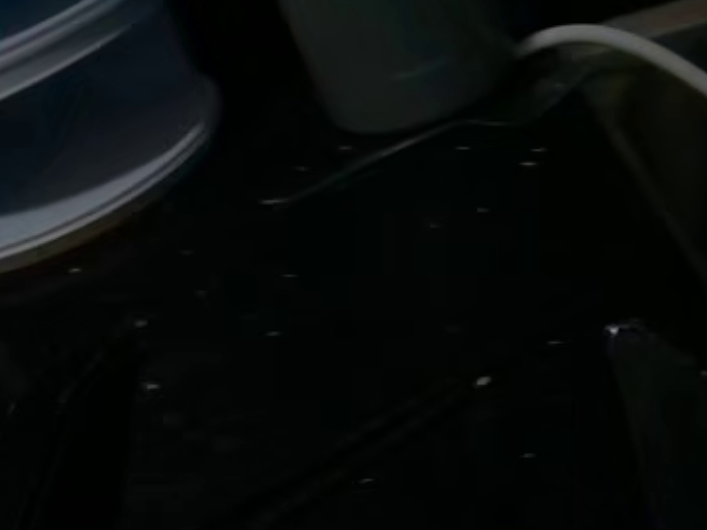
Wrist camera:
Input: Estimate depth: the surface at 450,106.
A: 861 mm B: 415 mm
Output: B
Input: closest to cam between the surface at 433,193 and the surface at 199,501?
A: the surface at 199,501 B: the surface at 433,193
Output: A
Input: please estimate depth for the surface at 680,481
A: 46 mm B: 91 mm C: 23 mm
Output: B
Input: How far does the camera sit from the surface at 452,244?
A: 336 mm B: 689 mm
Output: A
Input: What's the depth of the surface at 436,132 in this frame?
A: 412 mm B: 223 mm
Output: A
